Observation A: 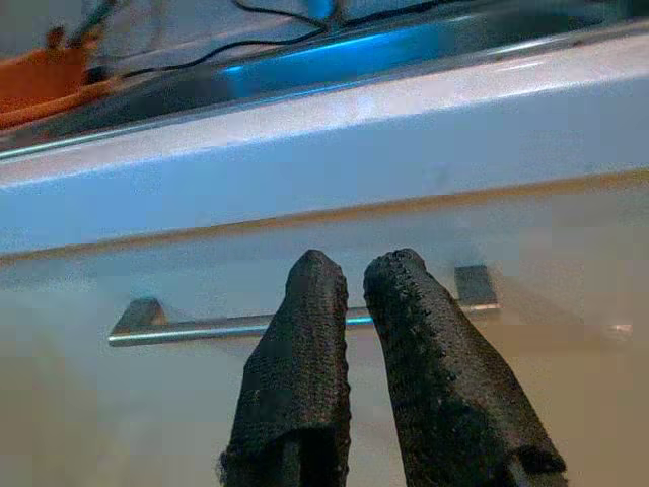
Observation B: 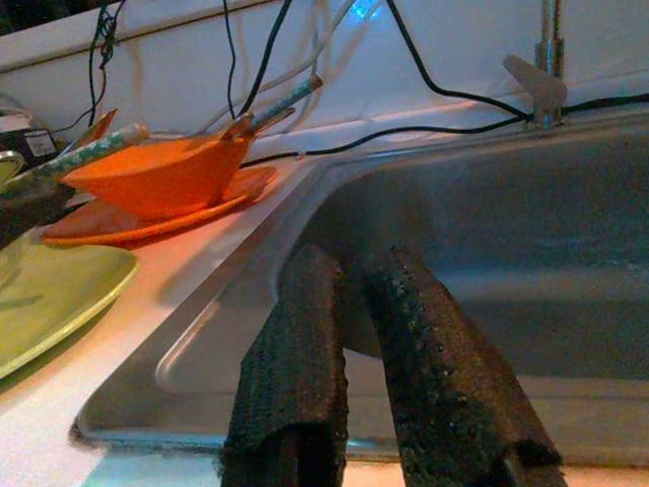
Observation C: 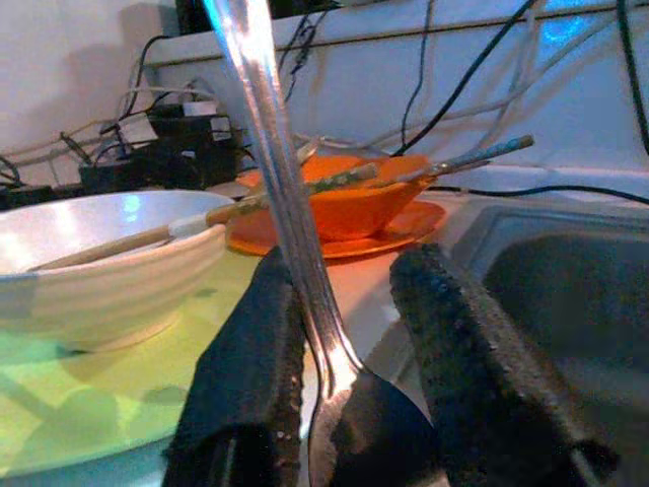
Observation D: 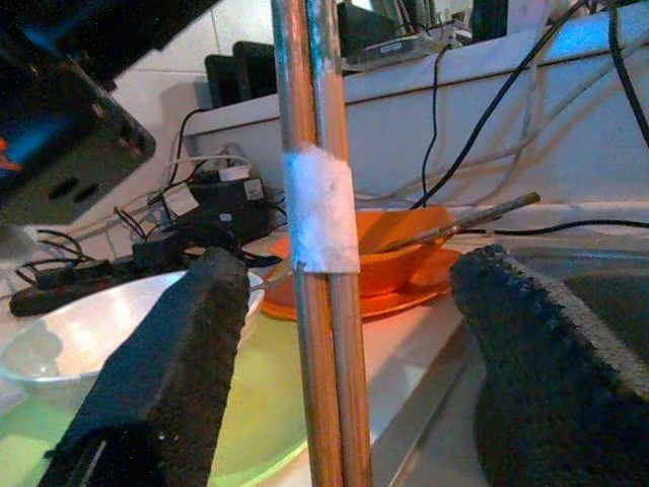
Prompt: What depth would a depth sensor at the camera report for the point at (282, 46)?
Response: 88 mm

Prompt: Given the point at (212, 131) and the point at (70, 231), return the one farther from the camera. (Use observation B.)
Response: the point at (212, 131)

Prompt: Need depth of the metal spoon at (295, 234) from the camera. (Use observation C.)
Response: 81 mm

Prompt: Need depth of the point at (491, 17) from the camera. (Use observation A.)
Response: 408 mm

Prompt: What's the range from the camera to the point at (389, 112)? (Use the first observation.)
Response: 134 mm

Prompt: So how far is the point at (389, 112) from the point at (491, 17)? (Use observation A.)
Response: 361 mm

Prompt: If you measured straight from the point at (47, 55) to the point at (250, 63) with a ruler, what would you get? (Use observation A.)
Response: 224 mm

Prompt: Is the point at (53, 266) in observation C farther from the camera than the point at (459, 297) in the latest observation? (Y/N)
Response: Y

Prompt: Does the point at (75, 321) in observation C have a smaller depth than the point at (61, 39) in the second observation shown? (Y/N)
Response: Y

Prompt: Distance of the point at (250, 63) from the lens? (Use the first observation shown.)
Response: 520 mm

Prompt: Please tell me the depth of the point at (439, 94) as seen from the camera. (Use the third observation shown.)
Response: 477 mm

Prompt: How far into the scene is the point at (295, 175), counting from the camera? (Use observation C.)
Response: 80 mm

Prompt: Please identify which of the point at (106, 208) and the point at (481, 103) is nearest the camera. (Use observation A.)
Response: the point at (481, 103)

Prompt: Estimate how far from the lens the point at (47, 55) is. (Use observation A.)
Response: 433 mm

